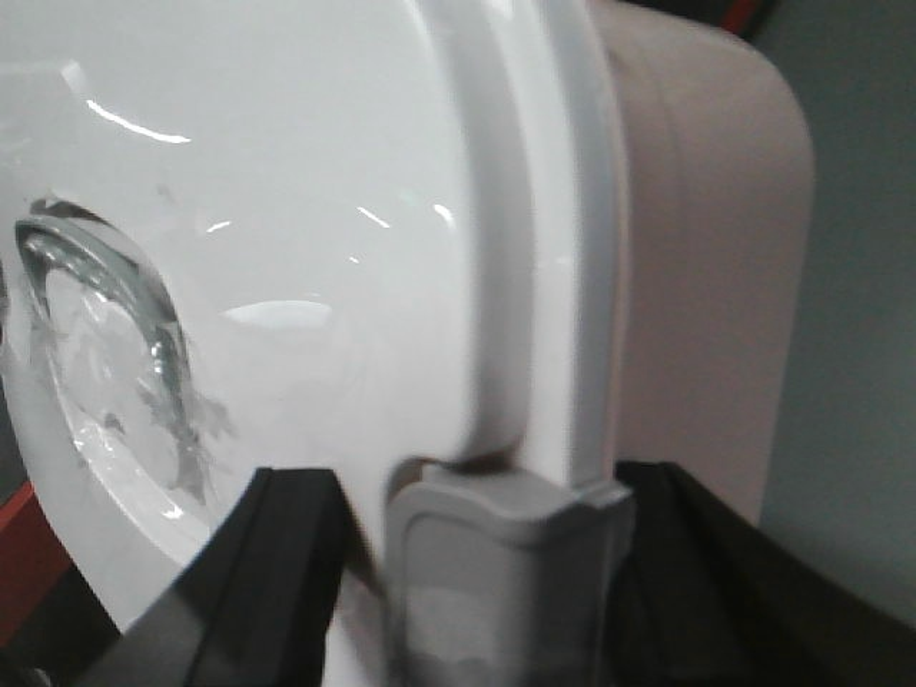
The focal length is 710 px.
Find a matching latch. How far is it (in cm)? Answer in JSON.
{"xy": [501, 560], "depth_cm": 8.0}
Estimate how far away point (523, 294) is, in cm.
8.5
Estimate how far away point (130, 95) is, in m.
0.119
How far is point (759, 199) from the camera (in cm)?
11.8
